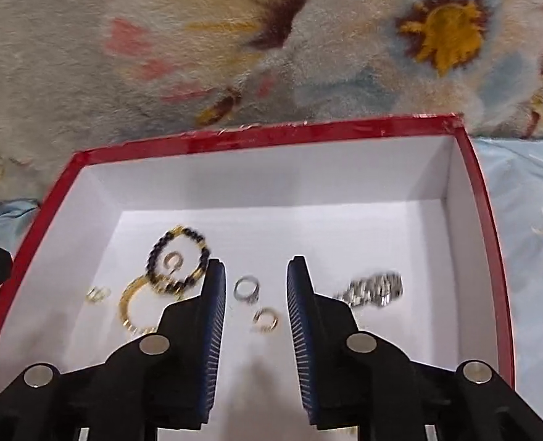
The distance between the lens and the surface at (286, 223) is 32.5 cm.
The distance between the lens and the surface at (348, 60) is 26.8 cm.
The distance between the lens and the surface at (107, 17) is 23.9 cm.
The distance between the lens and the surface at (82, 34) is 25.2 cm.
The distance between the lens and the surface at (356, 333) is 8.5 cm.
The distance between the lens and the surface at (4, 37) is 24.7 cm.
